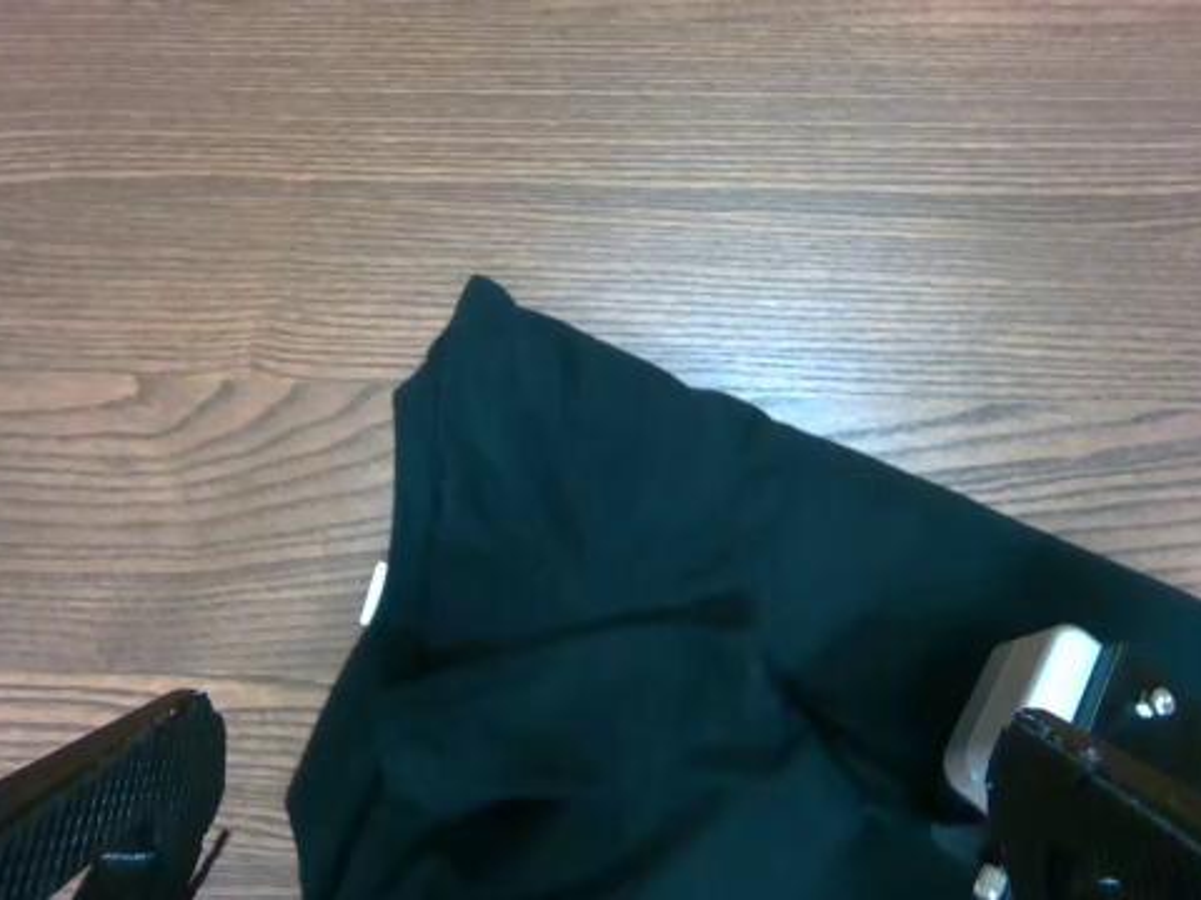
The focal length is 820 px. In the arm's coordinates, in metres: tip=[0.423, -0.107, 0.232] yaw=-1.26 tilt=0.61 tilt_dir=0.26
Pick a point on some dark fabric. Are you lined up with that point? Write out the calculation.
Dark fabric: pixel (696, 611)
Going straight down, the gripper lands at: (587, 627)
Offset right in the picture ≈ 0.043 m
Offset up in the picture ≈ 0.007 m
Picture right, in the arm's axes = (cos(yaw), sin(yaw)) = (cos(-1.26), sin(-1.26)) = (0.306, -0.952)
Picture up, in the arm's axes = (-sin(yaw), cos(yaw)) = (0.952, 0.306)
Move = offset right × picture right + offset up × picture up = 0.043 × (0.306, -0.952) + 0.007 × (0.952, 0.306) = (0.020, -0.039) m
Goal = tip + move = (0.423, -0.107) + (0.020, -0.039) = (0.443, -0.146) m
Distance to move = √(0.020² + (-0.039)²) = 0.044 m
Lined up (within 0.02 m)? 0.044 ≥ 0.02, so no
